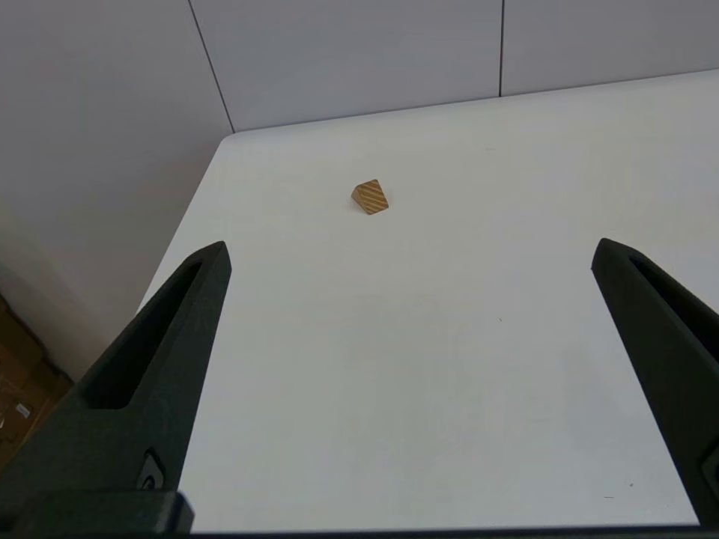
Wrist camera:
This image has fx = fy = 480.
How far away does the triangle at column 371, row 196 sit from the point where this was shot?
It's about 51.7cm away.
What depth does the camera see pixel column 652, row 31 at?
About 63.3cm.
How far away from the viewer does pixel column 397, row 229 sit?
That's 48.8cm.
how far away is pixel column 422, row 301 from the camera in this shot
That's 40.7cm.
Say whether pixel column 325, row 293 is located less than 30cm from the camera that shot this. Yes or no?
No
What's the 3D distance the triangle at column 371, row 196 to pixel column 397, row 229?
That's roughly 5.4cm.
